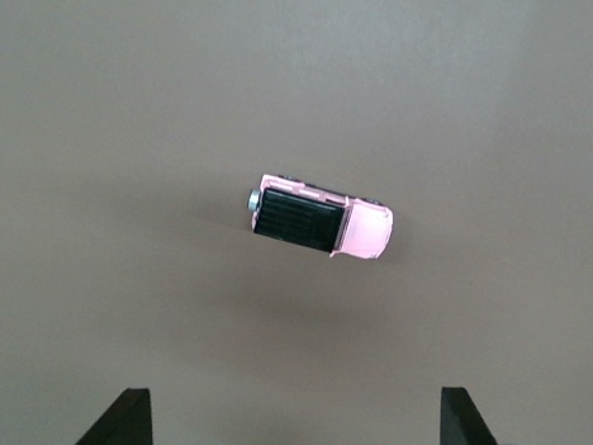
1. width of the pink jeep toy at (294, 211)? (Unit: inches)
2in
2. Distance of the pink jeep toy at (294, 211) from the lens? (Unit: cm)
43cm
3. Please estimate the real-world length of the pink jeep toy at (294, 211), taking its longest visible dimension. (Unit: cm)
13cm
